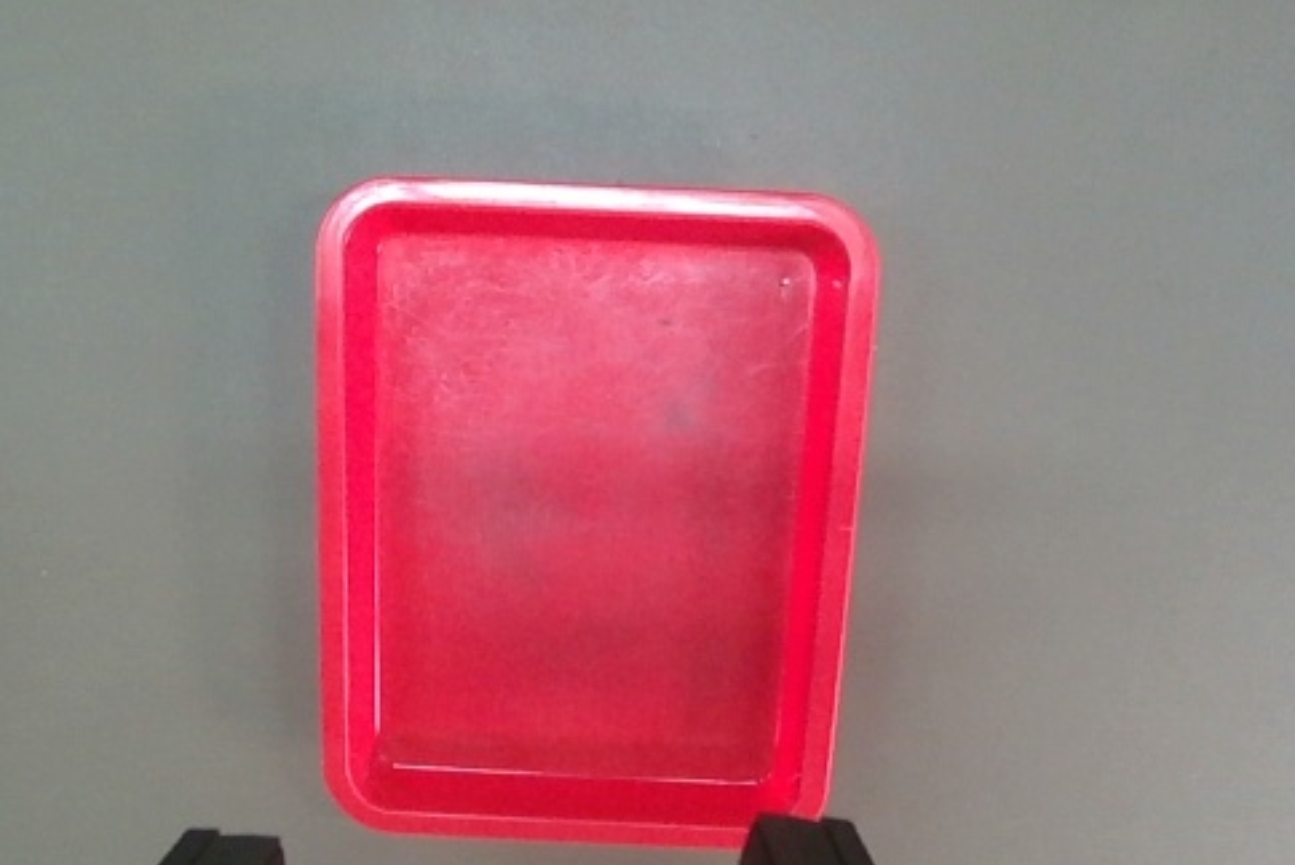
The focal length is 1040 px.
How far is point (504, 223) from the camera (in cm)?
50.0
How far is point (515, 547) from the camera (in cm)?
54.3
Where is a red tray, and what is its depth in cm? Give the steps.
Location: (592, 392)
Edge pixels: (575, 837), (599, 189)
Size in pixels = √((599 - 575)² + (837 - 189)²) = 648 px
Real size ≈ 32.8 cm
Distance from the camera = focal length · real size / size in pixels = 1040 · 32.8 / 648 = 52.6 cm
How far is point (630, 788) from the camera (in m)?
0.564
